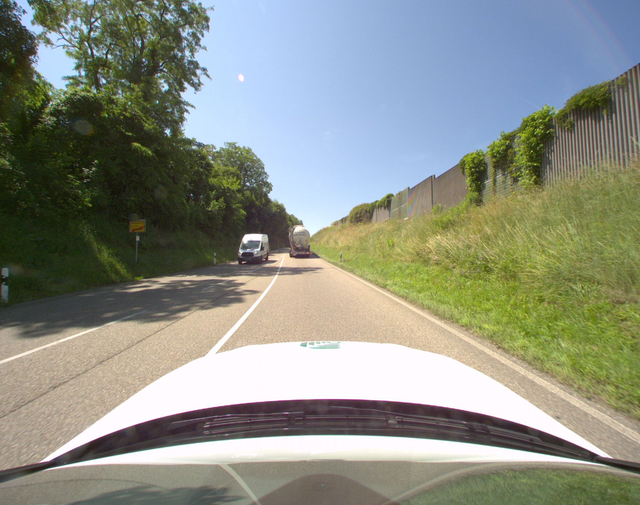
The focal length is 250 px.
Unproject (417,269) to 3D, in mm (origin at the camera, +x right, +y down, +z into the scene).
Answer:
(4265, 718, 11213)

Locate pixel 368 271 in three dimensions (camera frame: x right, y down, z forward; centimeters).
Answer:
(243, 92, 1284)

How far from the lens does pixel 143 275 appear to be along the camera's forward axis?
44.0ft

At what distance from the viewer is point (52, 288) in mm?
9093

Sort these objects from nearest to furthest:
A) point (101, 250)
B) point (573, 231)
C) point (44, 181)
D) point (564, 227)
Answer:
point (573, 231) < point (564, 227) < point (44, 181) < point (101, 250)

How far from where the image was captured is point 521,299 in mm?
5562

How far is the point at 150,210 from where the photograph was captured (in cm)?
1856

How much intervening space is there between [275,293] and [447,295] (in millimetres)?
5240

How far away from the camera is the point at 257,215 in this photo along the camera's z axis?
5352cm

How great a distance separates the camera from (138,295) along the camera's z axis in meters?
8.95

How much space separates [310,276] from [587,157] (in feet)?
39.6

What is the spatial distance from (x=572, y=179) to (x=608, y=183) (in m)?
2.10

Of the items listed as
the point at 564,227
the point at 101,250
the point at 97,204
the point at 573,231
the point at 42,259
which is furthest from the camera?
the point at 97,204

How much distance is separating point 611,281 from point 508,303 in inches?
62.9

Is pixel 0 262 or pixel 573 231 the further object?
pixel 0 262

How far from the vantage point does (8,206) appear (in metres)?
10.5

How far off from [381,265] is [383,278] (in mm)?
5041

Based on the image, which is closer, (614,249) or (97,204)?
(614,249)

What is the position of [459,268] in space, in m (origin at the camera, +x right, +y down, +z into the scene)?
(4.62, 0.51, 8.48)

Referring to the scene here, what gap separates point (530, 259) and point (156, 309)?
962 cm

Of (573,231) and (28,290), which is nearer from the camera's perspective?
(573,231)

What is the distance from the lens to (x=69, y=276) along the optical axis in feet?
32.6

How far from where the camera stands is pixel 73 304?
303 inches
